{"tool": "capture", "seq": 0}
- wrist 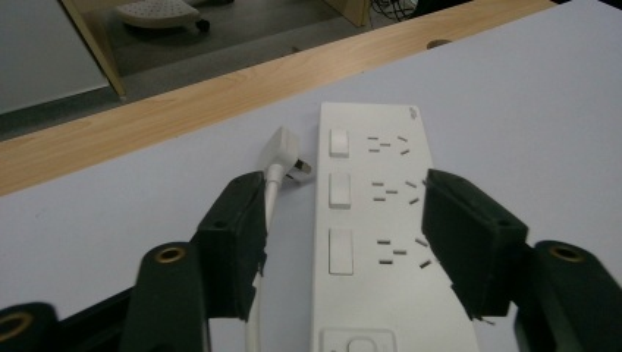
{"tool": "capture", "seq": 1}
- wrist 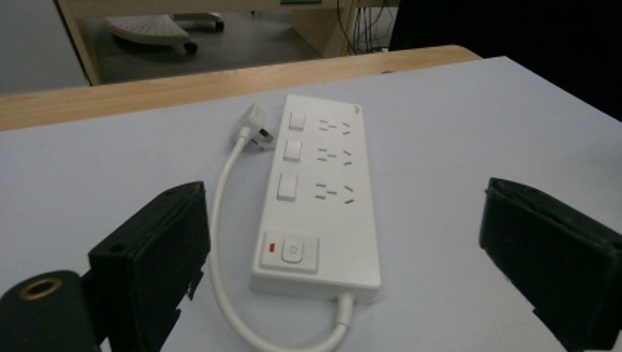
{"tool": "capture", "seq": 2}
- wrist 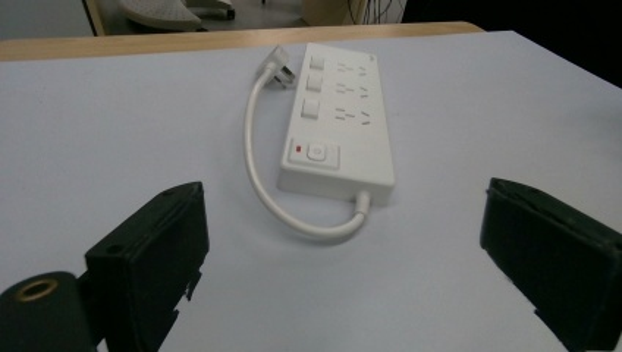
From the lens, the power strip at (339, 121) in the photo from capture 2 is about 28 centimetres away.
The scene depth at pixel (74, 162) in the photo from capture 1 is 27 centimetres.
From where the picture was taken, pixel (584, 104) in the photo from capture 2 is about 43 centimetres away.
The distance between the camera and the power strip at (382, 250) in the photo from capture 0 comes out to 19 centimetres.
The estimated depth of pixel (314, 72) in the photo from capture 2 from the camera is 33 centimetres.
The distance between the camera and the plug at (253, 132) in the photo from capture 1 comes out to 29 centimetres.
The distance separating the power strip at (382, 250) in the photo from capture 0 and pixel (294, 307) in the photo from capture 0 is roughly 6 centimetres.
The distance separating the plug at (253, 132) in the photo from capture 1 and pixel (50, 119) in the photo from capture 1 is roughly 23 centimetres.
